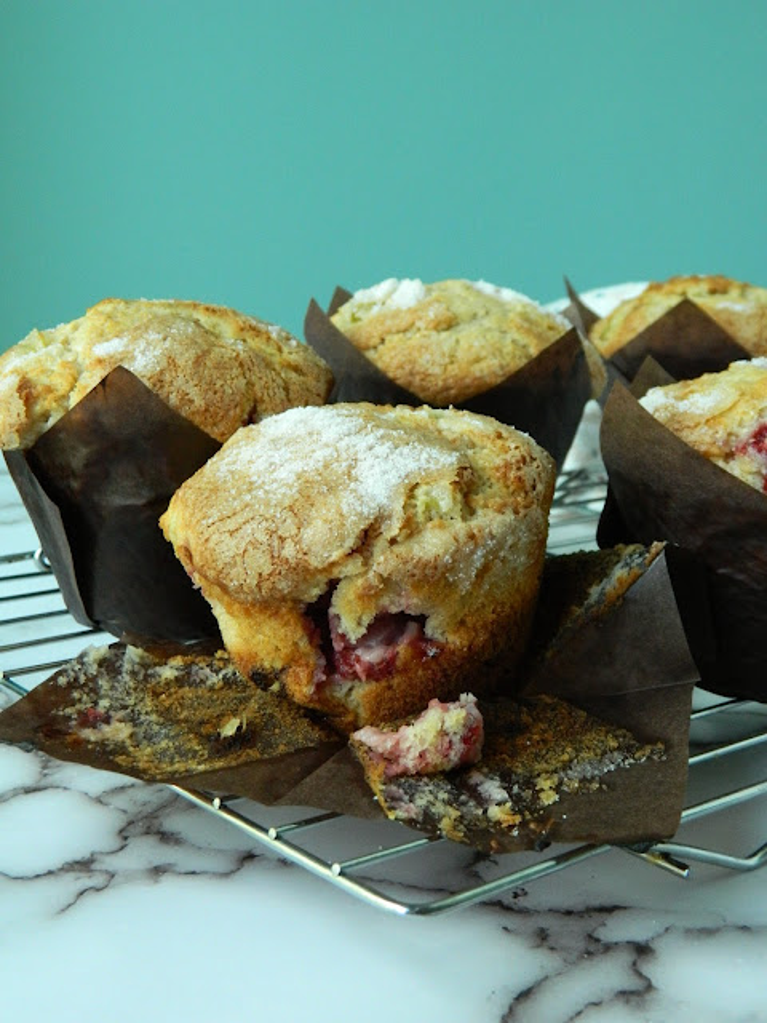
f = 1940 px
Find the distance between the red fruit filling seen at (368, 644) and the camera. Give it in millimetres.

It's 415 millimeters away.

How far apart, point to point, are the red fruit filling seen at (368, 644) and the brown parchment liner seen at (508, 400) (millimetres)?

Approximately 150 millimeters.

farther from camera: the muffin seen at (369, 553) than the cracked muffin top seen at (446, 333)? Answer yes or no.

no

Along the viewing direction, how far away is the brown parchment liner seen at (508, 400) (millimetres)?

546 millimeters.

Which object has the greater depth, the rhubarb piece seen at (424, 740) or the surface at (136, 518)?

The surface at (136, 518) is the farther one.

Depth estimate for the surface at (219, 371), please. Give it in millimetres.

I'd say 481 millimeters.

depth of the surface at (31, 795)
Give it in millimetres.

The depth is 416 millimeters.

